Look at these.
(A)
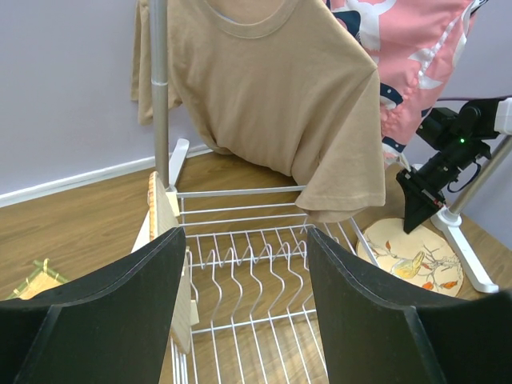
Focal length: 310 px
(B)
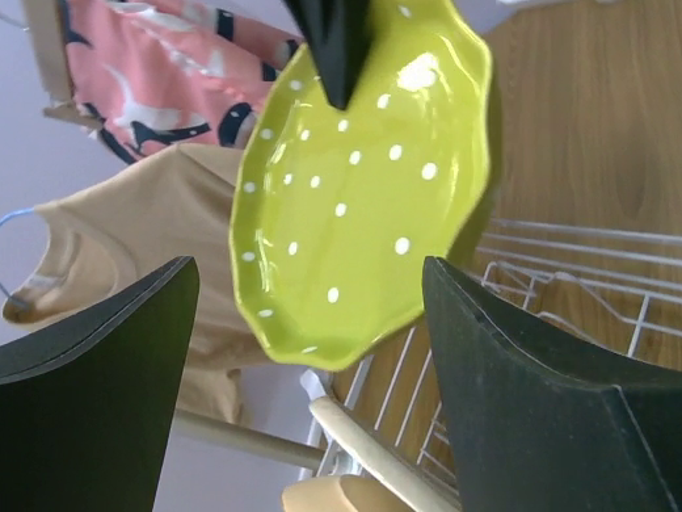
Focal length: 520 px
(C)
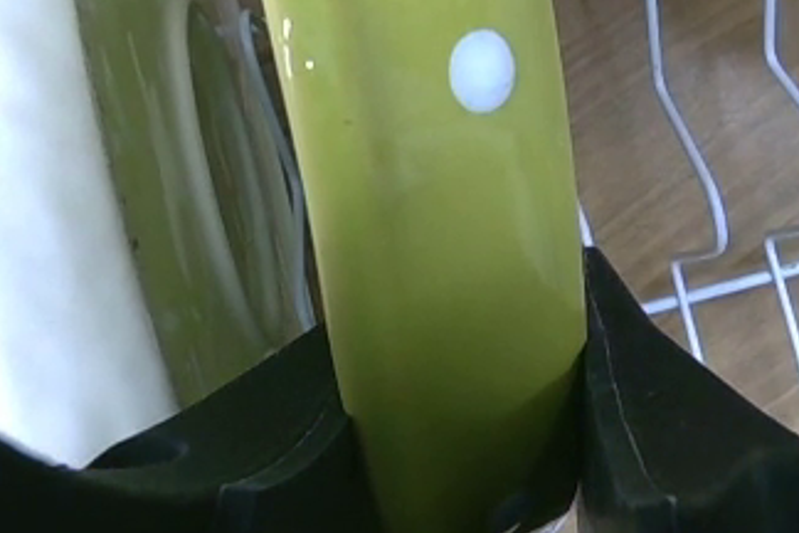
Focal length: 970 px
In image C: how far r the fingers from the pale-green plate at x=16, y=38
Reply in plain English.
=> Straight-line range from the fingertips to the pale-green plate at x=16, y=38: 75 mm.
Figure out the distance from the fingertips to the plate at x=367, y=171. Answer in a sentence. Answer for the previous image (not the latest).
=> Distance from the claw tips to the plate at x=367, y=171 is estimated at 120 mm.
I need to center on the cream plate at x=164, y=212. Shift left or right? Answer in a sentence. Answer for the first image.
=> In the photo, the cream plate at x=164, y=212 is found to the left of the gripper.
